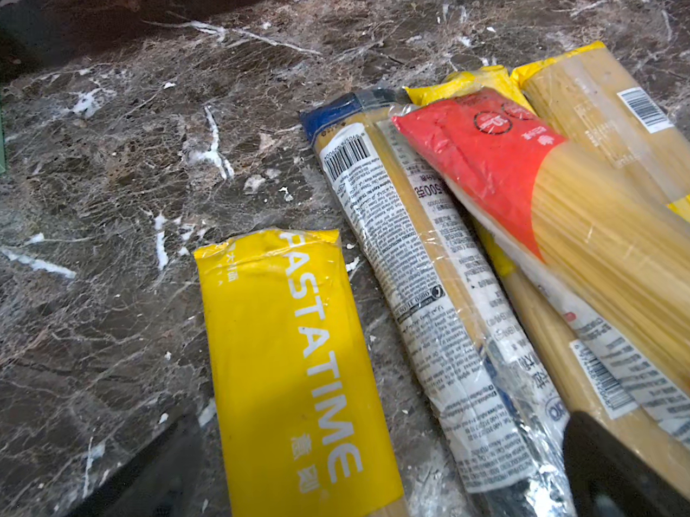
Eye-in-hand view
Figure out the distance from the fingertips to the yellow PASTATIME pack seen at (305, 438).
A: 98 mm
B: 208 mm
A
